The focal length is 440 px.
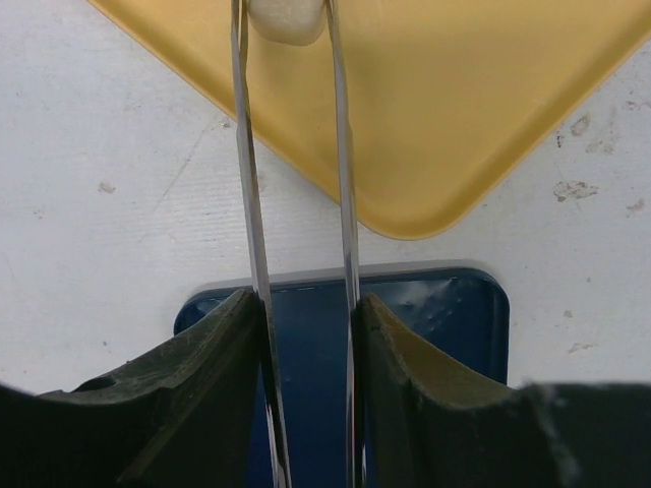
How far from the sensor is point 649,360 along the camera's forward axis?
0.870ft

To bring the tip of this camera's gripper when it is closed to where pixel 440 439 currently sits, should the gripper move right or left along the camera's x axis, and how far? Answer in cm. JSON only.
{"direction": "right", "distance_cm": 1.9}

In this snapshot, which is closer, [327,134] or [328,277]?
[327,134]

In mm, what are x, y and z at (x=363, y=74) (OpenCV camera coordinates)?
(17, -77, 201)

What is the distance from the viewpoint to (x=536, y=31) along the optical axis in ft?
0.63

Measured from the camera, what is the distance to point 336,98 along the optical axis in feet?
0.67

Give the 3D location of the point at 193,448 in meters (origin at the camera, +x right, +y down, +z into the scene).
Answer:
(-0.022, 0.034, 0.072)

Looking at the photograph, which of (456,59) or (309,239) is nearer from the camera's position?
(456,59)

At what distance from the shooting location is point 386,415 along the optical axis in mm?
77

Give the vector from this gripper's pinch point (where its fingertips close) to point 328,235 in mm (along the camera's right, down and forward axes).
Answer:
(8, -23, 85)

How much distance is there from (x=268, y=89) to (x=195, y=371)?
0.511 feet

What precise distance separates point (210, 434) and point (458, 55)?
0.18 metres

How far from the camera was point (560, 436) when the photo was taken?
30 millimetres

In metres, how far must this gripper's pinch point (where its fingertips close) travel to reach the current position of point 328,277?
0.09

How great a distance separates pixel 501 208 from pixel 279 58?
0.13 meters

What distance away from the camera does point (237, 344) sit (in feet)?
0.35

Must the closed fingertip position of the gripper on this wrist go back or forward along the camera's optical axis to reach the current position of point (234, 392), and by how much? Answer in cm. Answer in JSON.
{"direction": "back", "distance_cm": 4.8}

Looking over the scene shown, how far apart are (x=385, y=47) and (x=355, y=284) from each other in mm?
116

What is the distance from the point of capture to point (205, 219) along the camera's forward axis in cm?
23.1

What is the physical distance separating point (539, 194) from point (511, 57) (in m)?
0.07

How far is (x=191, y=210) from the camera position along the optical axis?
0.752ft

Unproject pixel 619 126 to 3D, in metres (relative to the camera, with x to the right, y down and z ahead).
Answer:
(0.141, -0.056, 0.211)

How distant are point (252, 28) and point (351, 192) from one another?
0.282 ft

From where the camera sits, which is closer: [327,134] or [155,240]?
[327,134]

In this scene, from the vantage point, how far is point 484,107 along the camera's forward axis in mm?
205
